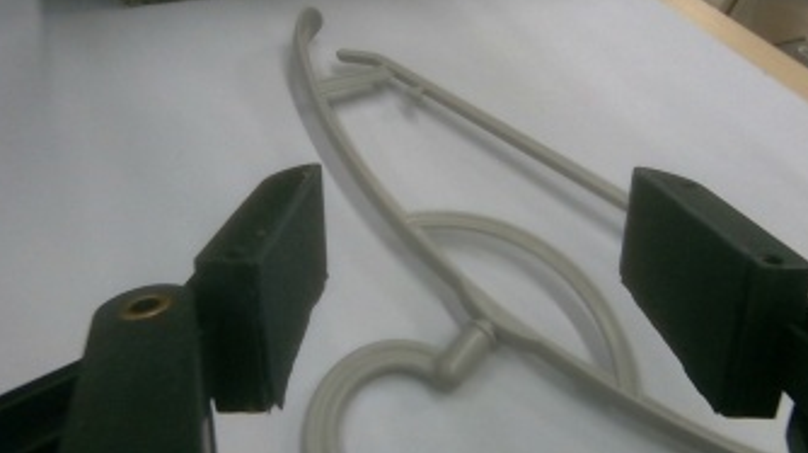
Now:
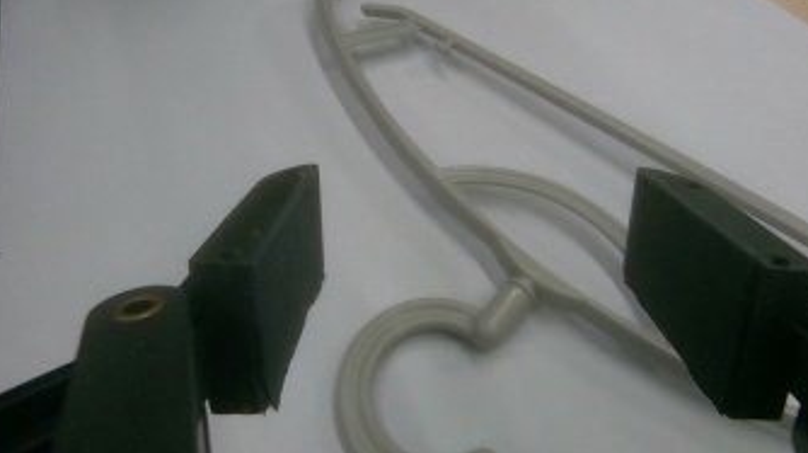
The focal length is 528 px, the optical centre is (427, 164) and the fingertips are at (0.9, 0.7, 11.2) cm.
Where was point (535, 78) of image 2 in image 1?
[502, 125]
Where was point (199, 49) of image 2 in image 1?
[179, 93]
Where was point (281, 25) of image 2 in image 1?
[259, 69]
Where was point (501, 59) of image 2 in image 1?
[470, 106]
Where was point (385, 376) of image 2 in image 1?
[351, 416]
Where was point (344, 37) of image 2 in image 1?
[320, 84]
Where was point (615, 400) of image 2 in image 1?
[569, 438]
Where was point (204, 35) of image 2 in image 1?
[184, 78]
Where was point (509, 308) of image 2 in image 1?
[470, 349]
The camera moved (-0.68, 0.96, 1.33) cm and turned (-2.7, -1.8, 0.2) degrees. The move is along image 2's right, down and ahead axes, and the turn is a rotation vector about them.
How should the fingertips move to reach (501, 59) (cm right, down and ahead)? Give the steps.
Same point in image 1: (470, 106)
Lens distortion: small, but the parallax is too slight for a reliable depth
Estimated depth ≈ 30.2 cm
Right of the camera = (x - centre x) × depth / focal length = (501 - 427) × 30.2 / 528 = 4.2 cm
Down from the camera = (y - centre y) × depth / focal length = (59 - 164) × 30.2 / 528 = -6.0 cm
Offset = (right, down, depth) - fingertips = (4.2, -6.0, 30.2) - (0.9, 0.7, 11.2) = (3.3, -6.7, 19.0) cm
Between the fingers? no
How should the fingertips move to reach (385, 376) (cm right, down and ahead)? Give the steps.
Same point in image 1: (351, 416)
Lens distortion: small
Without the rotation = (351, 416) rotated by (2.7, 1.8, -0.2) degrees = (370, 385)
Shift in x = 370 - 385 = -15 px
Pixels from centre = 370 - 427 = -57 px
Depth = (focal length × move right - pixels from centre × move ahead) / shift = (528 × (-0.68) - (-57) × 1.33) / (-15) = (-359.04 - (-75.81)) / (-15) = -283.23 / (-15) = 18.9 cm
Right of the camera = (x - centre x) × depth / focal length = (385 - 427) × 18.9 / 528 = -1.5 cm
Down from the camera = (y - centre y) × depth / focal length = (376 - 164) × 18.9 / 528 = 7.6 cm
Offset = (right, down, depth) - fingertips = (-1.5, 7.6, 18.9) - (0.9, 0.7, 11.2) = (-2.4, 6.9, 7.7) cm
Between the fingers? no
